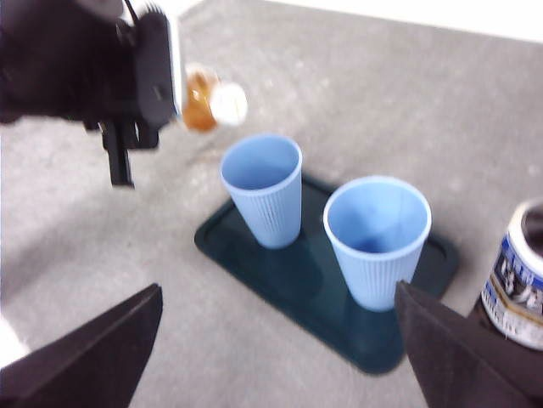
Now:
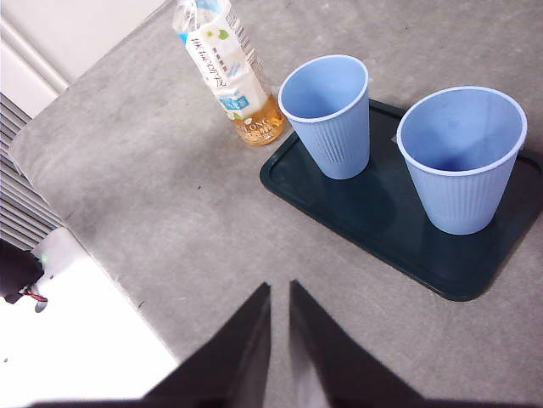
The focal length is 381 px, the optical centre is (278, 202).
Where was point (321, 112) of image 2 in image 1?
[256, 184]
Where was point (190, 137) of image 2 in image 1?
[125, 191]
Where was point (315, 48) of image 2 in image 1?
[257, 120]
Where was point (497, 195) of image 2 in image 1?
[408, 277]
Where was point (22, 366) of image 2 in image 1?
out of view
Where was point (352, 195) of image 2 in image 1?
[282, 265]
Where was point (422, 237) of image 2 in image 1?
[343, 310]
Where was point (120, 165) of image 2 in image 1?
[44, 214]
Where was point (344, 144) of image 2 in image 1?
[277, 217]
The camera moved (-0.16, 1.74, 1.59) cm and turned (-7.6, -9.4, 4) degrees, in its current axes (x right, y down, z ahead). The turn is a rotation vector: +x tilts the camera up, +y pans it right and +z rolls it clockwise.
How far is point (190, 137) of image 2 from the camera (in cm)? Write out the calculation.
Match in image 1: (125, 191)
Lens distortion: small
With the camera's turn undone = (125, 191) rotated by (7.6, 9.4, -4) degrees = (190, 150)
Shift in y = 150 - 137 = 13 px
Pixels from centre = 150 - 202 = -52 px
Depth = (focal length * move down - pixels from centre * move ahead) / shift = (381 * 1.74 - (-52) * 1.59) / 13 = (662.94 - (-82.68)) / 13 = 745.62 / 13 = 57.4 cm
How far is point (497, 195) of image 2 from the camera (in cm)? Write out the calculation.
Match in image 1: (408, 277)
Lens distortion: small
With the camera's turn undone = (408, 277) rotated by (7.6, 9.4, -4) degrees = (483, 217)
Shift in y = 217 - 195 = 22 px
Pixels from centre = 217 - 202 = 15 px
Depth = (focal length * move down - pixels from centre * move ahead) / shift = (381 * 1.74 - 15 * 1.59) / 22 = (662.94 - 23.85) / 22 = 639.09 / 22 = 29.0 cm
